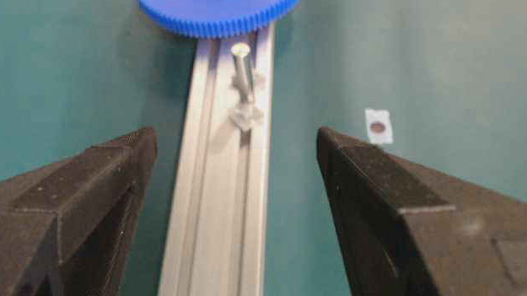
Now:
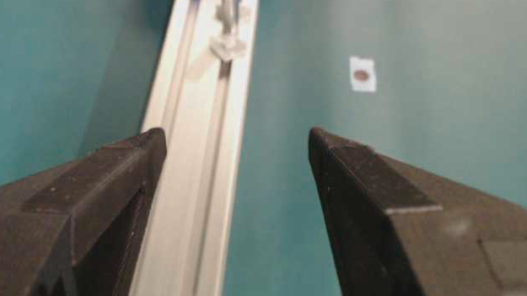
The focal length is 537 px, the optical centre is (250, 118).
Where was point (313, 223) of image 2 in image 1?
[341, 283]
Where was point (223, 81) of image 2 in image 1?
[244, 149]
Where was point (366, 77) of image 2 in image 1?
[382, 128]
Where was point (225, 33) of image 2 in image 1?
[242, 102]
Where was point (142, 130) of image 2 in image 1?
[173, 205]
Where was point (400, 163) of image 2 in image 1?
on the gripper
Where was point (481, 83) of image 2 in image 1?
[496, 125]
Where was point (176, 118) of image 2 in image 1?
[203, 190]
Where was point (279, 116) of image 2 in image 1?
[301, 177]
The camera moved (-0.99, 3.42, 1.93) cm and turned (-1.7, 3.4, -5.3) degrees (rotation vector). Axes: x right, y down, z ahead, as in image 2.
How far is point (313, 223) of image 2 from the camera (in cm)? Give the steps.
Same point in image 1: (341, 283)
Lens distortion: small
Without the rotation = (341, 283) rotated by (1.7, -3.4, 5.3) degrees = (293, 271)
Parallax in y = 271 - 223 = 48 px
Pixels from centre = 271 - 118 = 153 px
Depth = (focal length * move down - pixels from centre * move ahead) / parallax = (537 * 3.42 - 153 * 1.93) / 48 = (1836.54 - 295.29) / 48 = 1541.25 / 48 = 32.1 cm
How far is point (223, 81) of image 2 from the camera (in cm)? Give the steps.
Same point in image 1: (244, 149)
Lens distortion: small
Without the rotation = (244, 149) rotated by (1.7, -3.4, 5.3) degrees = (210, 131)
Parallax in y = 131 - 81 = 50 px
Pixels from centre = 131 - 118 = 13 px
Depth = (focal length * move down - pixels from centre * move ahead) / parallax = (537 * 3.42 - 13 * 1.93) / 50 = (1836.54 - 25.09) / 50 = 1811.45 / 50 = 36.2 cm
